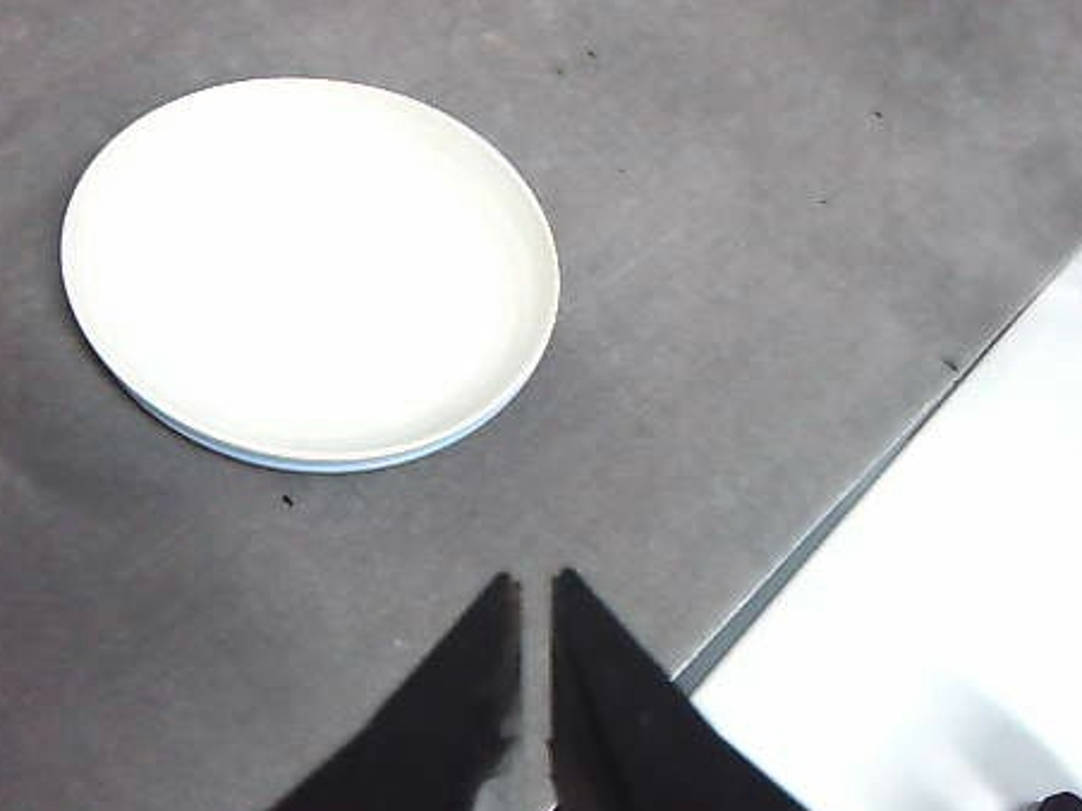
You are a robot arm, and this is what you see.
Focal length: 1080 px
Operator: Judging by the image, how wide do you think the white plate located at [309, 264] is (meters)?
Robot: 0.203 metres wide.
